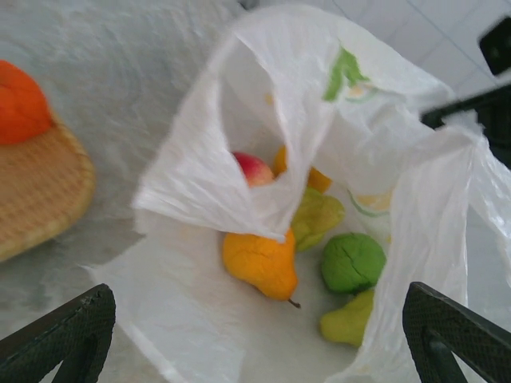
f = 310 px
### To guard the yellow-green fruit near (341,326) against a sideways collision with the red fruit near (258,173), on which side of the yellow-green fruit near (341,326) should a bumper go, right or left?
Left.

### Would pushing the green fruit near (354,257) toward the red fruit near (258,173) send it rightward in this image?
No.

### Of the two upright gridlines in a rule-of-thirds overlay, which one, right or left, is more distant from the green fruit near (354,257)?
Left.

